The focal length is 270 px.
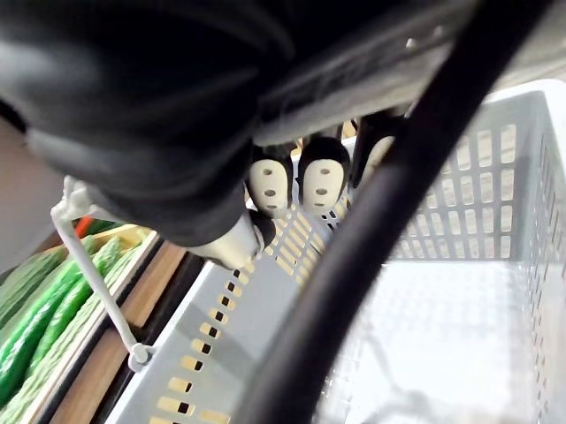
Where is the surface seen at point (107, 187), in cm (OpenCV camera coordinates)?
(-4.1, -0.9, 6.6)

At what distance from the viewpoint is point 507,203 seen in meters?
0.243

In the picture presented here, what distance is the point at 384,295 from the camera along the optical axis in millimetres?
332

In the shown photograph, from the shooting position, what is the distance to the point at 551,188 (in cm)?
15.8

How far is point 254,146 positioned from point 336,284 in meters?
0.053

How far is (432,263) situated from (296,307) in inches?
13.16

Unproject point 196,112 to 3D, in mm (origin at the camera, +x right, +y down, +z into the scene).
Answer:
(-16, -23, 55)

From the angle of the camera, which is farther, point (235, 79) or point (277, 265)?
point (277, 265)

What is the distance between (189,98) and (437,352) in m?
0.321

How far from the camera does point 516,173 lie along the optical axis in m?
0.210

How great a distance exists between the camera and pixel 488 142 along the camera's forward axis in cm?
20.7

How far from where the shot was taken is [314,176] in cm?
9.8

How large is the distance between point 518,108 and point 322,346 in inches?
9.17

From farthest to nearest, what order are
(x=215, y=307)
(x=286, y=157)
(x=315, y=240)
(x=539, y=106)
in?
(x=315, y=240) → (x=215, y=307) → (x=539, y=106) → (x=286, y=157)

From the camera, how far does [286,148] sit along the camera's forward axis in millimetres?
91

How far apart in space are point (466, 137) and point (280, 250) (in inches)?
7.82

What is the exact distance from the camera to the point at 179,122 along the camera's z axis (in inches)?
2.16

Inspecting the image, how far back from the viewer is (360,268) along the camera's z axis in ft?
0.151

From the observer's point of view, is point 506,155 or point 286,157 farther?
point 506,155

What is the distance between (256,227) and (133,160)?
0.213 ft

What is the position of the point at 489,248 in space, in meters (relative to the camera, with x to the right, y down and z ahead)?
(0.221, 0.027, 0.276)

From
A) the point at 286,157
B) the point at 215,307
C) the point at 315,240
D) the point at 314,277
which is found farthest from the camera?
the point at 315,240
